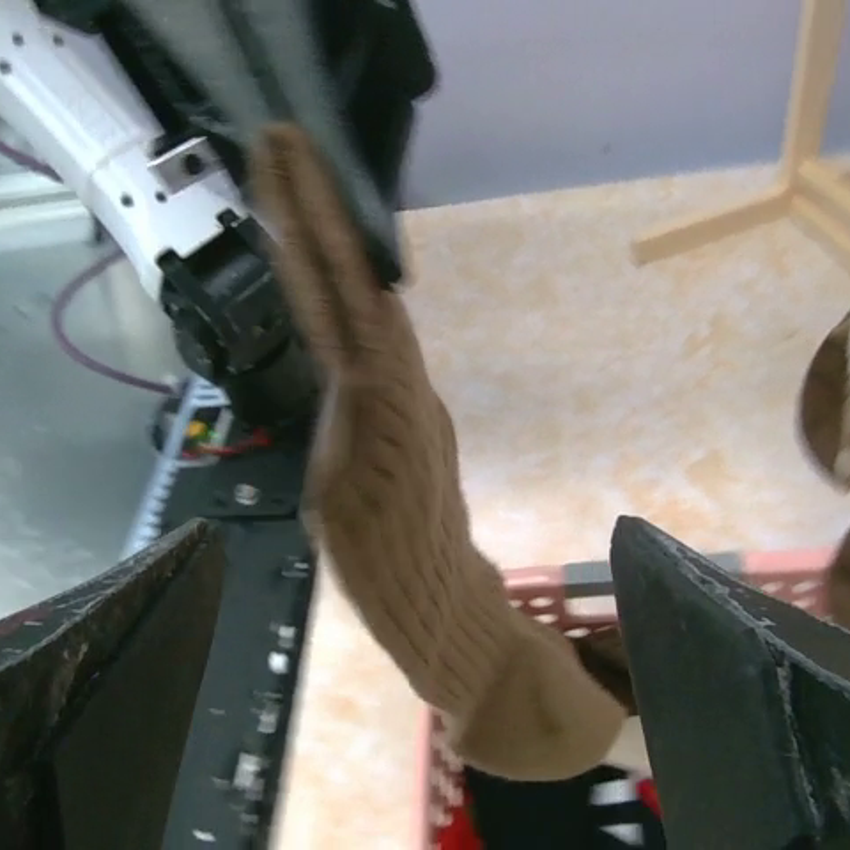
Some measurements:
Question: Is there more horizontal room between the red plastic basket at (555, 592) and the left edge of the photo than between it and the right edge?
Answer: Yes

Question: Where should a robot be, left or right of the red plastic basket at (555, 592), to pull it away from the side edge of the picture it's nearest?
Answer: Left

